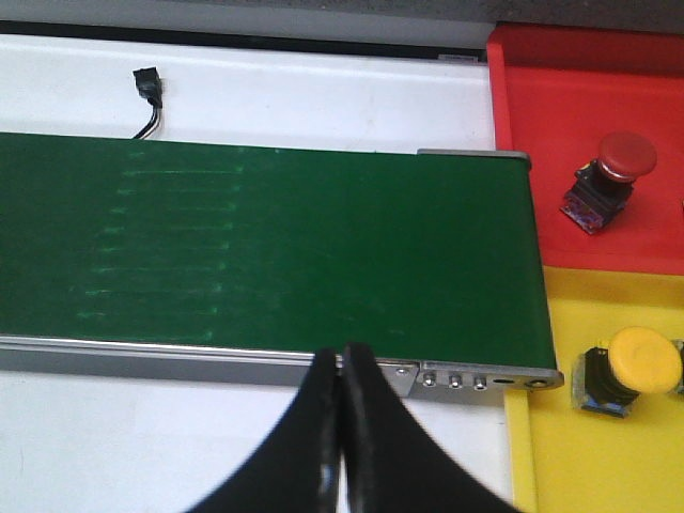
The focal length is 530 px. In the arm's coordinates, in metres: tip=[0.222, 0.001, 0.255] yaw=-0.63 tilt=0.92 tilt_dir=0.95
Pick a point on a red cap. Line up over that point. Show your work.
Red cap: at (627, 157)
Spot straight below the gripper: (357, 511)
Offset right in the picture ≈ 0.187 m
Offset up in the picture ≈ 0.200 m
Picture right, in the arm's axes = (cos(yaw), sin(yaw)) = (cos(-0.63), sin(-0.63)) = (0.808, -0.589)
Picture up, in the arm's axes = (-sin(yaw), cos(yaw)) = (0.589, 0.808)
Move = offset right × picture right + offset up × picture up = 0.187 × (0.808, -0.589) + 0.200 × (0.589, 0.808) = (0.269, 0.051) m
Goal = tip + move = (0.222, 0.001) + (0.269, 0.051) = (0.491, 0.052) m
Distance to move = √(0.269² + 0.051²) = 0.274 m
Lined up before moving (within 0.02 m)? 0.274 ≥ 0.02, so no
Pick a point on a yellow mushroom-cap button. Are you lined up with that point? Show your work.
Yellow mushroom-cap button: at (644, 360)
Spot straight below the gripper: (357, 511)
Offset right in the picture ≈ 0.158 m
Offset up in the picture ≈ 0.063 m
Picture right, in the arm's axes = (cos(yaw), sin(yaw)) = (cos(-0.63), sin(-0.63)) = (0.808, -0.589)
Picture up, in the arm's axes = (-sin(yaw), cos(yaw)) = (0.589, 0.808)
Move = offset right × picture right + offset up × picture up = 0.158 × (0.808, -0.589) + 0.063 × (0.589, 0.808) = (0.165, -0.042) m
Goal = tip + move = (0.222, 0.001) + (0.165, -0.042) = (0.387, -0.041) m
Distance to move = √(0.165² + (-0.042)²) = 0.170 m
Lined up (within 0.02 m)? 0.170 ≥ 0.02, so no
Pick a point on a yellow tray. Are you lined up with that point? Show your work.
Yellow tray: at (578, 460)
Spot straight below the gripper: (357, 511)
Offset right in the picture ≈ 0.139 m
Offset up in the picture ≈ 0.026 m
Picture right, in the arm's axes = (cos(yaw), sin(yaw)) = (cos(-0.63), sin(-0.63)) = (0.808, -0.589)
Picture up, in the arm's axes = (-sin(yaw), cos(yaw)) = (0.589, 0.808)
Move = offset right × picture right + offset up × picture up = 0.139 × (0.808, -0.589) + 0.026 × (0.589, 0.808) = (0.128, -0.061) m
Goal = tip + move = (0.222, 0.001) + (0.128, -0.061) = (0.350, -0.060) m
Distance to move = √(0.128² + (-0.061)²) = 0.142 m
Lined up (within 0.02 m)? 0.142 ≥ 0.02, so no
